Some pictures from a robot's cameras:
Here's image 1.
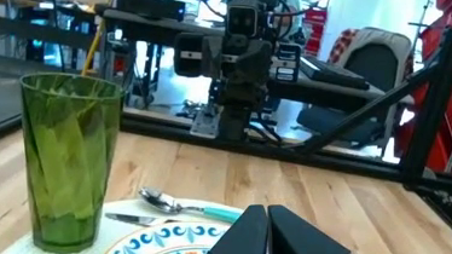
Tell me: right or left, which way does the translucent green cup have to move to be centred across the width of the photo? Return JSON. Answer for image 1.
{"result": "right"}

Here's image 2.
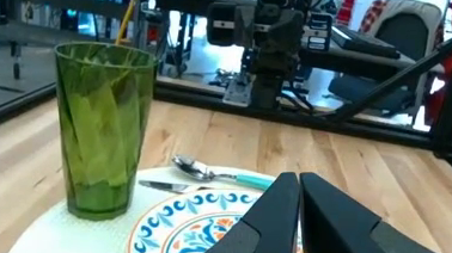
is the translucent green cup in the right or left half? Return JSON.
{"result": "left"}

